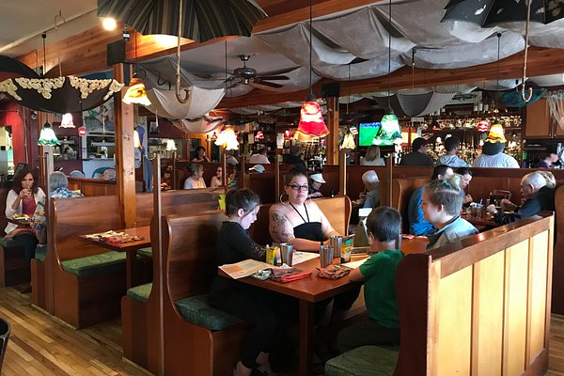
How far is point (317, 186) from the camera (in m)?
6.75
